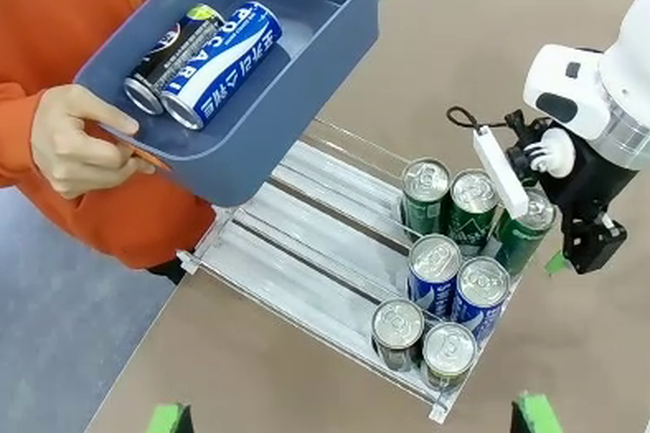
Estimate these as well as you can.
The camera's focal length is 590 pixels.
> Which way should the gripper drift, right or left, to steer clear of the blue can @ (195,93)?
right
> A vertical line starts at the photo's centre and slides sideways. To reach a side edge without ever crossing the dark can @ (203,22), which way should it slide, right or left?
right
